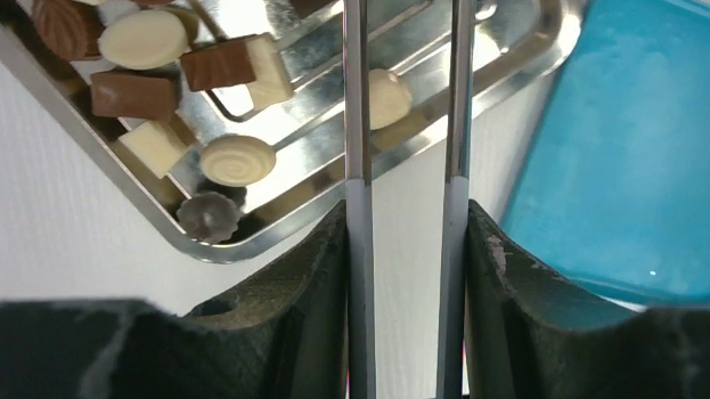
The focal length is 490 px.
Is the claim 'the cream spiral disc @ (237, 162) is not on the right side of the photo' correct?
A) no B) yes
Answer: B
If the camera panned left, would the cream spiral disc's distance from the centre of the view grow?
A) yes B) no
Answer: B
